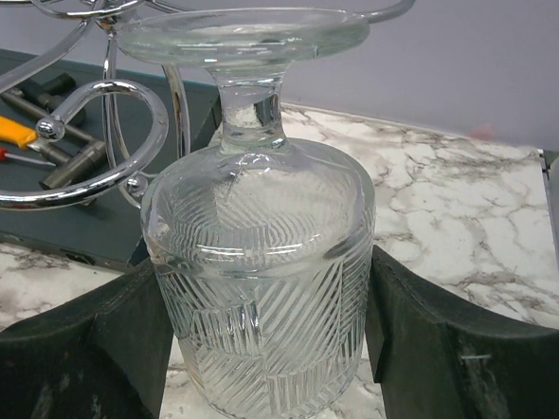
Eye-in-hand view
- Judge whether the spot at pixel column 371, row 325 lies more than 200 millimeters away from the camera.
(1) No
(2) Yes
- 1
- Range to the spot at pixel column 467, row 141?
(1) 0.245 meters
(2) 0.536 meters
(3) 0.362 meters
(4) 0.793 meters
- 2
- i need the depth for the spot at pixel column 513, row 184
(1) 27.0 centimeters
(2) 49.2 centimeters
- 2
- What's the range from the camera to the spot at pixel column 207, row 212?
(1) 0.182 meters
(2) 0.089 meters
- 2
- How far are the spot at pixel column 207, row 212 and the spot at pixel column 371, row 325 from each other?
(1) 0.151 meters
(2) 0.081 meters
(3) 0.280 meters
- 2
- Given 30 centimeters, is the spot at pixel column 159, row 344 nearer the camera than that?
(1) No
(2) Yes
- 2
